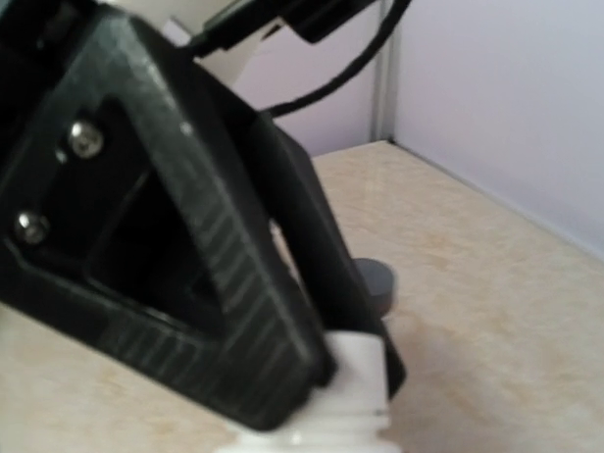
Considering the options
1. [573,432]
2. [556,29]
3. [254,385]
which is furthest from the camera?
[556,29]

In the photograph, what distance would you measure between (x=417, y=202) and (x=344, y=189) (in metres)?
0.111

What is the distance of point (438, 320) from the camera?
0.512 m

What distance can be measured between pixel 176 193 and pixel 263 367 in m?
0.031

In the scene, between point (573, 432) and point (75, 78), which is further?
point (573, 432)

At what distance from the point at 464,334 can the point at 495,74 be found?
0.426 meters

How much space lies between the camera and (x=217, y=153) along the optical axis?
8.3 centimetres

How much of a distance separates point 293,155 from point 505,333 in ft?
1.452

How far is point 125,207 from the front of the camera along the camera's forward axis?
0.102 meters

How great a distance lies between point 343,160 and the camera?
2.775 feet

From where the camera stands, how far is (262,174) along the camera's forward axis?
0.414ft

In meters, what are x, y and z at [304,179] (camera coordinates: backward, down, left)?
(-0.120, -0.011, -0.001)

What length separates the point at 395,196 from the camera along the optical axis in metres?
0.739

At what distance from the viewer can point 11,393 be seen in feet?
1.352

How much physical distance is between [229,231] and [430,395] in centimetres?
40.3

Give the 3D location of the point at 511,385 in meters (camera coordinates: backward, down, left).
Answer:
(-0.434, 0.149, -0.195)

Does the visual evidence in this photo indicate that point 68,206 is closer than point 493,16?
Yes

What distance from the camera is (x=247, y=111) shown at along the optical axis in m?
0.131

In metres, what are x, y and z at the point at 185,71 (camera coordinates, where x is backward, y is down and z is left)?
(-0.097, -0.031, 0.024)

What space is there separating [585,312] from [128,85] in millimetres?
573

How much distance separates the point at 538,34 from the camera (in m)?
0.626

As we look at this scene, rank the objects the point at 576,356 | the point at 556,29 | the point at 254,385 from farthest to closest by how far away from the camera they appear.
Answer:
the point at 556,29 → the point at 576,356 → the point at 254,385

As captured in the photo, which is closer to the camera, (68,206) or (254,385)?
(254,385)
